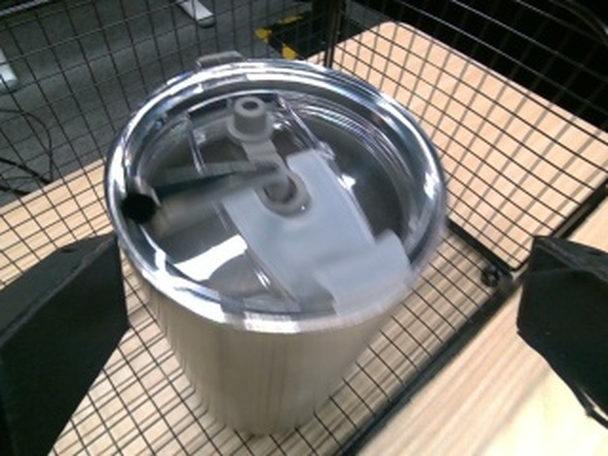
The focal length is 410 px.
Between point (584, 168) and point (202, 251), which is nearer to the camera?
point (202, 251)

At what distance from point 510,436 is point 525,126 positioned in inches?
11.24

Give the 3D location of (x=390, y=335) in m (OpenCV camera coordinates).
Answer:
(0.055, 0.068, 0.264)

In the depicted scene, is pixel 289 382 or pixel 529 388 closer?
pixel 289 382

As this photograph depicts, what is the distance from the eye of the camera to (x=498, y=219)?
329 millimetres

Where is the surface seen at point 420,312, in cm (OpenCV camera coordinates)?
(7.7, 5.6, 27.6)

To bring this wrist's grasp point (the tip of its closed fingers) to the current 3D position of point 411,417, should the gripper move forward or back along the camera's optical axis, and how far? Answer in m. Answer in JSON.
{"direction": "forward", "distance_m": 0.123}

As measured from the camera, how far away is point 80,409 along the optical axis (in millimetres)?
223

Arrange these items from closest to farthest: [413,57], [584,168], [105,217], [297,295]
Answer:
1. [297,295]
2. [105,217]
3. [584,168]
4. [413,57]

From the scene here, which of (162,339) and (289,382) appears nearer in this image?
(289,382)

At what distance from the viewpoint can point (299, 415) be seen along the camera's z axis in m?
0.182

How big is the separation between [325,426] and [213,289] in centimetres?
17.3

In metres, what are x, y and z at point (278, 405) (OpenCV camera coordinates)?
(-0.009, 0.064, 0.149)

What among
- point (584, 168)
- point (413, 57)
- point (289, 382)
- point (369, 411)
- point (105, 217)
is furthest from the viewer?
point (413, 57)

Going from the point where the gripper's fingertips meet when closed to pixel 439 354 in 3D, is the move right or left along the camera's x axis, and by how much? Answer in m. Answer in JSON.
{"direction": "right", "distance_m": 0.077}

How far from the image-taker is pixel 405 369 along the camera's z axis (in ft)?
0.829

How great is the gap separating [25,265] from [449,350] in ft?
0.936

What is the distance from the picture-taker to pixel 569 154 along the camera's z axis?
0.377 meters

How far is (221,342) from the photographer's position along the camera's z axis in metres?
0.097

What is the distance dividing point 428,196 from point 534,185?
29.6 cm

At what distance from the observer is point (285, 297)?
0.292ft

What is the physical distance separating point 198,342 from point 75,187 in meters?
0.270

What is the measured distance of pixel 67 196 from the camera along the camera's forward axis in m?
0.313

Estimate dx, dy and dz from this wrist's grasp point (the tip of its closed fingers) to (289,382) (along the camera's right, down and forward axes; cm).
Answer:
(-0.9, 3.8, 0.8)

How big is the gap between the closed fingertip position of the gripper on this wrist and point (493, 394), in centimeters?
19.5

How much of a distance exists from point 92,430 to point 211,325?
0.183m

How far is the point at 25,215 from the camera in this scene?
29.9cm
